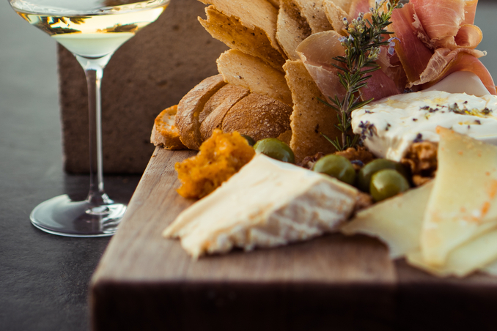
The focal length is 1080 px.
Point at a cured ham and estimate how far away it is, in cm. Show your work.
Pixel: (411, 45)
Edges: (307, 69), (476, 26)
Size in pixels = √((476 - 307)² + (69 - 26)²) = 174 px
Real size ≈ 10.4 cm
Distance from the camera = focal length · real size / size in pixels = 1080 · 10.4 / 174 = 64.6 cm
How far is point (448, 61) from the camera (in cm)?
63.5
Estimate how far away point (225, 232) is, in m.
0.517
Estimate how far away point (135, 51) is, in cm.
79.0
